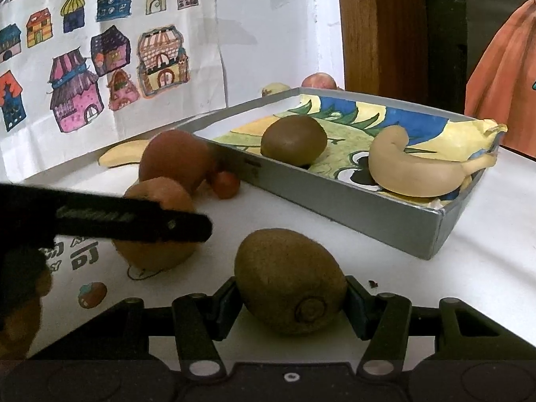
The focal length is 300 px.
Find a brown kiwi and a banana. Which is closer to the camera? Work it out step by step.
Brown kiwi: at (291, 284), depth ≈ 10.9 cm
Banana: at (403, 173), depth ≈ 21.3 cm
Depths: 10.9 < 21.3
Closer to the camera: brown kiwi
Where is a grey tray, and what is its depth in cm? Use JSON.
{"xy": [419, 231], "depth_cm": 16.7}
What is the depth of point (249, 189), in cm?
28.2
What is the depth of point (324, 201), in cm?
21.8
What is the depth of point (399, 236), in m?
0.182
